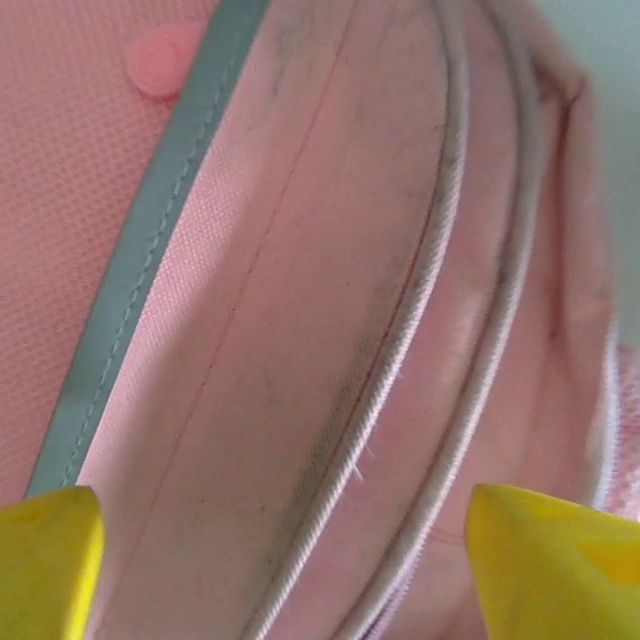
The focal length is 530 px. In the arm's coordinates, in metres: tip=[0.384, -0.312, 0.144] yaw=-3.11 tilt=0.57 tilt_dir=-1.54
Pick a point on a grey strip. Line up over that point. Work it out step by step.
Grey strip: pixel (162, 195)
Going straight down, the gripper lands at: (284, 485)
Offset right in the image ≈ -0.023 m
Offset up in the image ≈ 0.060 m
Image right, in the arm's axes = (cos(yaw), sin(yaw)) = (cos(-3.11), sin(-3.11)) = (-1.000, -0.032)
Image up, in the arm's axes = (-sin(yaw), cos(yaw)) = (0.032, -1.000)
Move = offset right × image right + offset up × image up = -0.023 × (-1.000, -0.032) + 0.060 × (0.032, -1.000) = (0.025, -0.059) m
New position = tip + move = (0.384, -0.312) + (0.025, -0.059) = (0.409, -0.371) m
Distance to move = √(0.025² + (-0.059)²) = 0.064 m
Lined up already (within 0.02 m)? 0.064 ≥ 0.02, so no
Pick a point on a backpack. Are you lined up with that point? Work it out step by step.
Backpack: pixel (342, 317)
Going straight down, the gripper lands at: (284, 485)
Offset right in the image ≈ 0.012 m
Offset up in the image ≈ 0.036 m
Image right, in the arm's axes = (cos(yaw), sin(yaw)) = (cos(-3.11), sin(-3.11)) = (-1.000, -0.032)
Image up, in the arm's axes = (-sin(yaw), cos(yaw)) = (0.032, -1.000)
Move = offset right × image right + offset up × image up = 0.012 × (-1.000, -0.032) + 0.036 × (0.032, -1.000) = (-0.011, -0.036) m
New position = tip + move = (0.384, -0.312) + (-0.011, -0.036) = (0.373, -0.348) m
Distance to move = √((-0.011)² + (-0.036)²) = 0.038 m
Lined up (within 0.02 m)? 0.038 ≥ 0.02, so no
